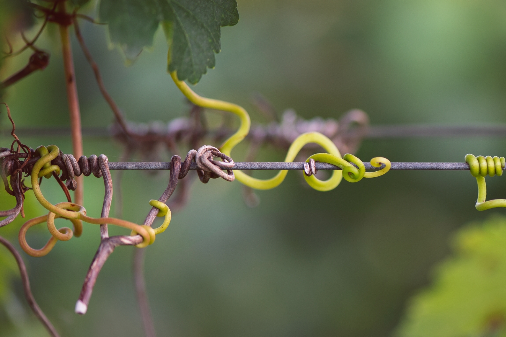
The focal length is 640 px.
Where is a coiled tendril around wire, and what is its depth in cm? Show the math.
Position in the image: (291, 151)
Endpoints: (171, 76), (383, 174)
Apparent span = √((383 - 171)² + (174 - 76)²) = 234 px
True span ≈ 5.6 cm
Depth = focal length × true span / apparent span = 640 × 5.6 / 234 = 15.3 cm
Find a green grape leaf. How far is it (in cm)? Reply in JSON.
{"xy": [475, 286], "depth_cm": 29.4}
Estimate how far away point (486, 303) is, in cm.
29.0
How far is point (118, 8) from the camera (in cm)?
13.9
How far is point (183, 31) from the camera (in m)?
0.14
